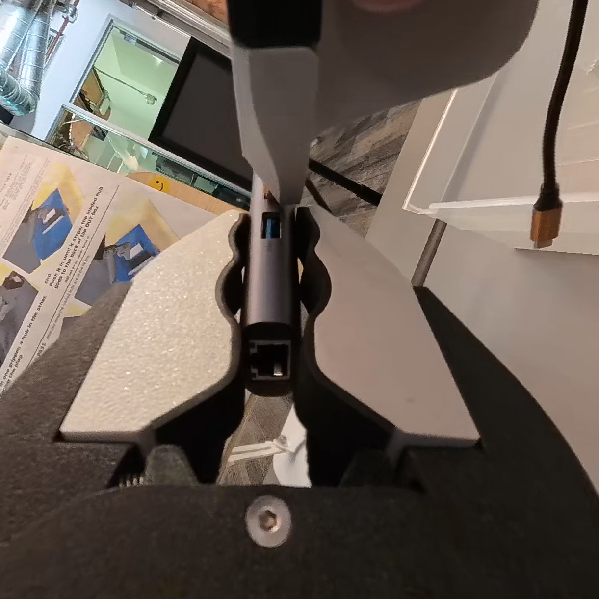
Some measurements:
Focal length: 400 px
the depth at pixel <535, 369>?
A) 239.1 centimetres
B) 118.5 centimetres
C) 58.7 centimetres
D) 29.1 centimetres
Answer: D
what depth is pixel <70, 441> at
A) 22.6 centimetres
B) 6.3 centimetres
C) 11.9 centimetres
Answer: B
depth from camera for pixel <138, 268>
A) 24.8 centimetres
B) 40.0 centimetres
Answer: B
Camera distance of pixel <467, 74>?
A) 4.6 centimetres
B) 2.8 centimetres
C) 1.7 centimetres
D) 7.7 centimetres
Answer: D
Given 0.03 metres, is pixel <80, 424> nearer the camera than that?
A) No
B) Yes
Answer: A
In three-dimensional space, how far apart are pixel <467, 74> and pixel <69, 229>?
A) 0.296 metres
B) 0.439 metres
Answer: B
